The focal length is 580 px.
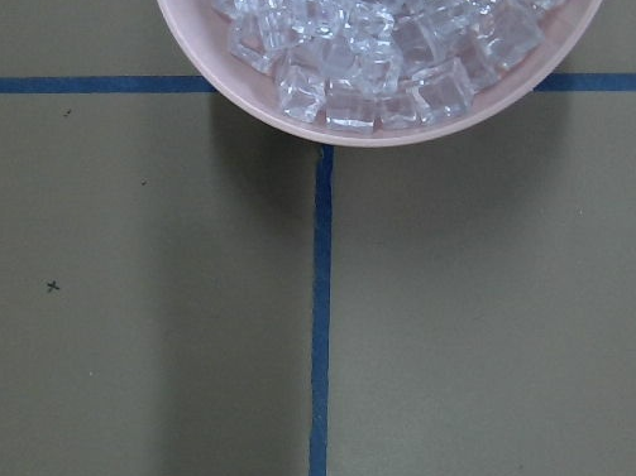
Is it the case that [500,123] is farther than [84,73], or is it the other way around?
[84,73]

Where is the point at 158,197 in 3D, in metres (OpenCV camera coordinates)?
(-0.097, -0.025, 0.357)

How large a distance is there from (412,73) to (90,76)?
0.20 m

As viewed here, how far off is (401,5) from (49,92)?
0.738 feet

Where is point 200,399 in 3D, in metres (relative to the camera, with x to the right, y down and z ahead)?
(-0.071, 0.098, 0.359)

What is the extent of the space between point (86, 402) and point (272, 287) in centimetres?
13.7

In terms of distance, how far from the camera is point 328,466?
0.35 meters

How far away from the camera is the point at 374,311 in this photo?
1.134 feet

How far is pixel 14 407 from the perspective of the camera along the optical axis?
14.66 inches

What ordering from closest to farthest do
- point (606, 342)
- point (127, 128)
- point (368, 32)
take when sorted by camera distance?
point (368, 32), point (606, 342), point (127, 128)

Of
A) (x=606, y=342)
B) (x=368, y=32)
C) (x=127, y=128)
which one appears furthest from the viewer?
(x=127, y=128)

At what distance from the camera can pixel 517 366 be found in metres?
0.34

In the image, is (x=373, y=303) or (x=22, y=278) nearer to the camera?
(x=373, y=303)

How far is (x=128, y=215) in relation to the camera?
35.9cm

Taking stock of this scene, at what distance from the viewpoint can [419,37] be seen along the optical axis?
278 mm

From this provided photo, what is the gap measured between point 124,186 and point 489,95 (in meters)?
0.22

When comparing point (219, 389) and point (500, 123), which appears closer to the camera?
point (500, 123)

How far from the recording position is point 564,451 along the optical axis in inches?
13.31

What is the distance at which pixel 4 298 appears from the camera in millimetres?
370

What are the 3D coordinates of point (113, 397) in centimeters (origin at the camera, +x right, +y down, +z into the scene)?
(-12.6, 9.8, 36.5)

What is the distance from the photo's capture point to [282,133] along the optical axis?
34.8 cm

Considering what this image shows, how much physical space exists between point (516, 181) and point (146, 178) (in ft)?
0.72

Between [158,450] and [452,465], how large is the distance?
176 mm
